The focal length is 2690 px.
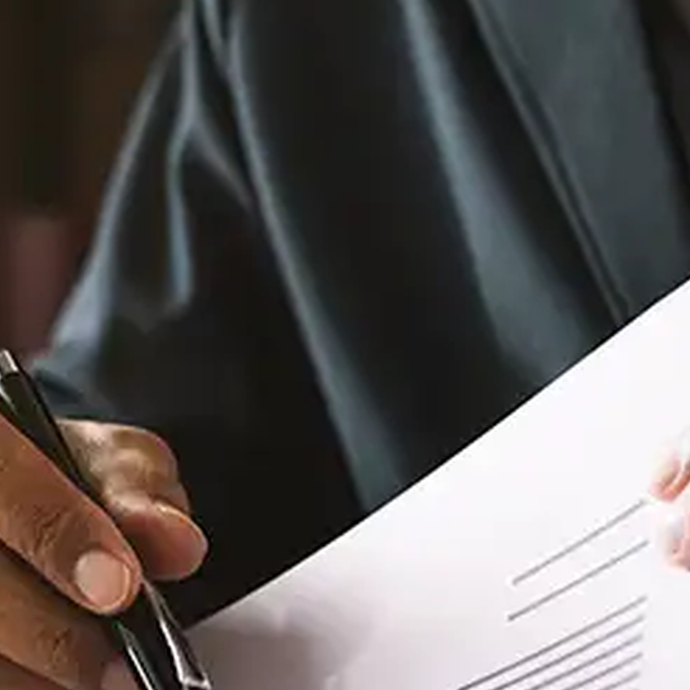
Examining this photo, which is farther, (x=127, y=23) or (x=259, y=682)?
(x=127, y=23)

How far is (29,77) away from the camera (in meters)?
2.34

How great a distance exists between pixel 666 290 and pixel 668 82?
105 millimetres

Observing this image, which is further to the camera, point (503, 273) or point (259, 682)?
point (503, 273)

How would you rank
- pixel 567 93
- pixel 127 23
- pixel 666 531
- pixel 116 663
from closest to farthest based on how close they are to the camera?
pixel 666 531 < pixel 116 663 < pixel 567 93 < pixel 127 23

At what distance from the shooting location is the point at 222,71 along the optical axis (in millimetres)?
1447

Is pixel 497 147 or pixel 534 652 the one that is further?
pixel 497 147

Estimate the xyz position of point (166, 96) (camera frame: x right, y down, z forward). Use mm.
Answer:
(-97, -135, 1483)

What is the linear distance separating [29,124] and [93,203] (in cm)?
12

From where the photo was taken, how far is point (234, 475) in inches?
52.5

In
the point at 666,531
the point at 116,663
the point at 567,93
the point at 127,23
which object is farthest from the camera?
the point at 127,23

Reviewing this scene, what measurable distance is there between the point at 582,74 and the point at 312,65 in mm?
191

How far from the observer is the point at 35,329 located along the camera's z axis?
2.08m

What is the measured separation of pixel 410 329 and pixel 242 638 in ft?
1.51

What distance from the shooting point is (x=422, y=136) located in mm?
1368

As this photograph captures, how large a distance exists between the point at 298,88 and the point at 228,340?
0.14 m

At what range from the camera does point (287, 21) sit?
1.42m

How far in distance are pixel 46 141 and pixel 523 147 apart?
3.55ft

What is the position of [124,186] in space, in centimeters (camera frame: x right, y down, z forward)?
(-12, -8, 143)

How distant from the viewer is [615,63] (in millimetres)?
1252

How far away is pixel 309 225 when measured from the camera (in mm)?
1353

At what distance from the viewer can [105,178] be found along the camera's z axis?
7.47 feet

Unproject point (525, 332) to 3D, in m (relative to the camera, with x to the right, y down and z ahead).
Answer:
(0.08, -0.01, 1.27)
